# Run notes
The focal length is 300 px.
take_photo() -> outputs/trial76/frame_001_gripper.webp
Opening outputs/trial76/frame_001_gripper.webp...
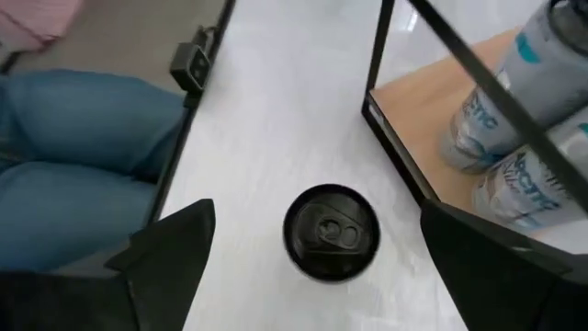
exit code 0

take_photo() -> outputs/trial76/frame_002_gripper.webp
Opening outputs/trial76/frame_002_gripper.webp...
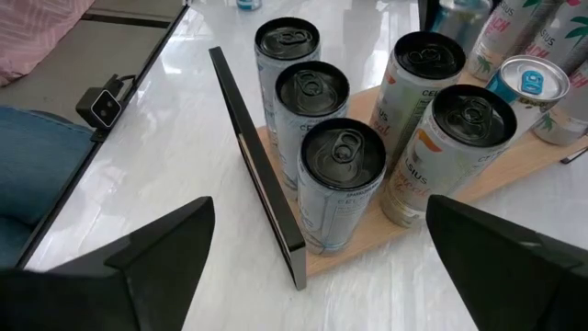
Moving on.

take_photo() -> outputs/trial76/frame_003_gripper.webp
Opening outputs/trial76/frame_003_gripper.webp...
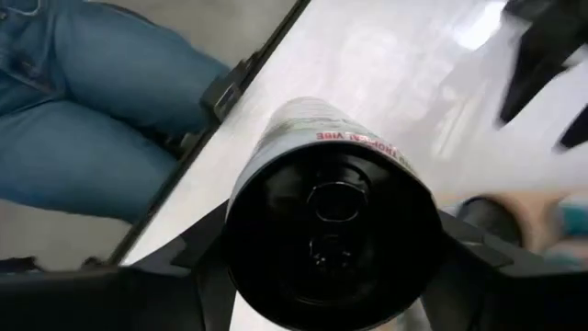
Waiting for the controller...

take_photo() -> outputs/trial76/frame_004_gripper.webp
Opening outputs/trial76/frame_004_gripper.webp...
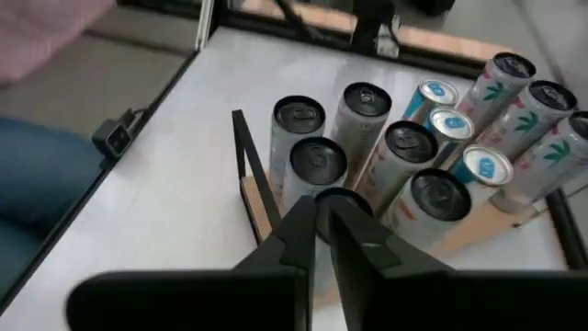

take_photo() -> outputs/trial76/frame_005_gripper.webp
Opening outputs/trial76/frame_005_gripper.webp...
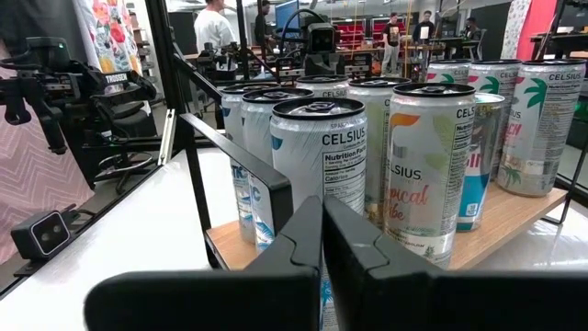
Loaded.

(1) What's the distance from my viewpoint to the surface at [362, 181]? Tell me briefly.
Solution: About 17.9 cm from the camera.
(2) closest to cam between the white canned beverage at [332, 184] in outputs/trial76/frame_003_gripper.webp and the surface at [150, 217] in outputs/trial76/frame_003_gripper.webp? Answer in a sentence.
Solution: The white canned beverage at [332, 184] in outputs/trial76/frame_003_gripper.webp is in front.
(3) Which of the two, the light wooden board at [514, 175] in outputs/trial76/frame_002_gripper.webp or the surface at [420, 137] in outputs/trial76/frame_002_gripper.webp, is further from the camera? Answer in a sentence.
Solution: The light wooden board at [514, 175] in outputs/trial76/frame_002_gripper.webp is further.
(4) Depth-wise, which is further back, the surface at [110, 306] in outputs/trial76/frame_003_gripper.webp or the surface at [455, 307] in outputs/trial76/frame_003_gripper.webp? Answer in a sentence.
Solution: The more distant is the surface at [455, 307] in outputs/trial76/frame_003_gripper.webp.
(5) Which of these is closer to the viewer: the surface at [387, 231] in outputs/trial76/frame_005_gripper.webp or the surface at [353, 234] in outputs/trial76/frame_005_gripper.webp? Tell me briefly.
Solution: Looks like the surface at [353, 234] in outputs/trial76/frame_005_gripper.webp.
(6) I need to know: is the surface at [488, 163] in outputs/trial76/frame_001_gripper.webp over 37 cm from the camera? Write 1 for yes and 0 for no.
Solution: 0
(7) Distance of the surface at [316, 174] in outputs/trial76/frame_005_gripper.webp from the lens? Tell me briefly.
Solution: Maybe 16.2 cm.
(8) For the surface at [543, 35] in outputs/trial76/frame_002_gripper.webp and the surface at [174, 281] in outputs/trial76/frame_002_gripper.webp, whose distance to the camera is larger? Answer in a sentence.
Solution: The surface at [543, 35] in outputs/trial76/frame_002_gripper.webp, it's more distant.
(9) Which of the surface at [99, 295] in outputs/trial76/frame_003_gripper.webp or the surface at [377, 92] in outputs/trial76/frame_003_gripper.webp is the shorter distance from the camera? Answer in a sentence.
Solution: The surface at [99, 295] in outputs/trial76/frame_003_gripper.webp is nearer the lens.
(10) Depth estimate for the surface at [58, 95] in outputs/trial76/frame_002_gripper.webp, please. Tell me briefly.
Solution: Estimated at 158.2 cm.
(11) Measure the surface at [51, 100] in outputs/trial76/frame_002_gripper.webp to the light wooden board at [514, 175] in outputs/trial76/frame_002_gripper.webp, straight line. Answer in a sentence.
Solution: The distance is about 200.0 cm.
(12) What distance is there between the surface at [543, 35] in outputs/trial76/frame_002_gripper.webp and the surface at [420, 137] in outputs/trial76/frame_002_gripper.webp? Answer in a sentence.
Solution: My estimate is 24.7 cm.
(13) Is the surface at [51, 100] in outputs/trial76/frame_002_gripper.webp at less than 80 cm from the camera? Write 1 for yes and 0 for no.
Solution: 0
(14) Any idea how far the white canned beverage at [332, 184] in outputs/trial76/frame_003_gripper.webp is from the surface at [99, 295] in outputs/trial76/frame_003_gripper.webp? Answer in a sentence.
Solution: It's about 5.5 cm.
